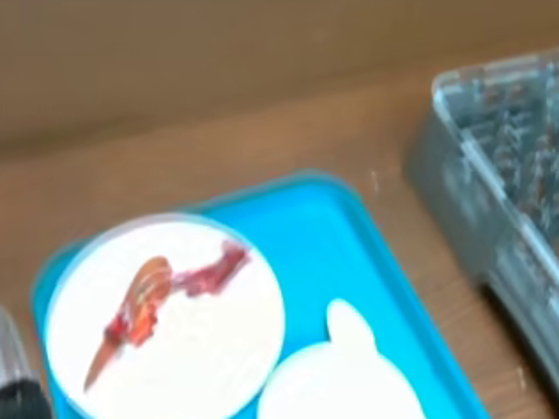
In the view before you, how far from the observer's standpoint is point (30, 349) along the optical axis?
0.473 meters

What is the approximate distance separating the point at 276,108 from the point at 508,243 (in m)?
0.297

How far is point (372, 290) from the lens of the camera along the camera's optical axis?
20.45 inches

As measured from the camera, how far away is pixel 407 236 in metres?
0.560

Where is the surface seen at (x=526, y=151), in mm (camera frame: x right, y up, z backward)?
(264, 62, -594)

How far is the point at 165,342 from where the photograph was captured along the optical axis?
18.20 inches

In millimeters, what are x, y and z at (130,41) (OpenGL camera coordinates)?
(-135, 153, -533)

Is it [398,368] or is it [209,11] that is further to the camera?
[209,11]

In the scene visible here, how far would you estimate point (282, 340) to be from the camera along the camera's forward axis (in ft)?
1.549

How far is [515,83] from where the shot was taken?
1.866ft

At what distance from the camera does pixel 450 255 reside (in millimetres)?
551

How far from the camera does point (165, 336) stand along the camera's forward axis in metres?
0.464

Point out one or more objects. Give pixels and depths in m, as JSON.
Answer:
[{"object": "plate", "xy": [174, 350], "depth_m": 0.461}]

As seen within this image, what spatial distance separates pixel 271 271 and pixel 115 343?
13.8 centimetres

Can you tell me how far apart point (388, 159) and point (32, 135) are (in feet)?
1.183

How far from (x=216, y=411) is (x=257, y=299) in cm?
9.5

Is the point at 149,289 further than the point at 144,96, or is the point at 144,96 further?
the point at 144,96

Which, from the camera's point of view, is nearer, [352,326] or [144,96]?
[352,326]
